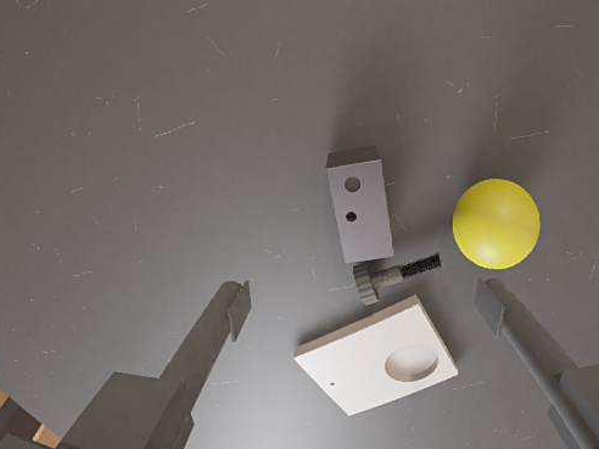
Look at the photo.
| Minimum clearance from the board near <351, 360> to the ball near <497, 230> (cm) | 5.7 |
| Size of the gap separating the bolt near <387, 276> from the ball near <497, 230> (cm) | 1.6 |
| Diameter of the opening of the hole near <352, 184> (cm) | 0.9 |
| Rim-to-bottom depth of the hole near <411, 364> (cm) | 0.9 |
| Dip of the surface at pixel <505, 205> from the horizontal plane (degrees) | 48 |
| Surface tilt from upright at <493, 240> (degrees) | 65 |
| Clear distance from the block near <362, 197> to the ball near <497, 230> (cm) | 4.0 |
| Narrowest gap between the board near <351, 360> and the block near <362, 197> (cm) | 6.0 |
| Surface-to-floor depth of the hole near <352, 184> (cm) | 0.5 |
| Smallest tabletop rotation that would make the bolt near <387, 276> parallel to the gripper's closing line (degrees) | 20 |
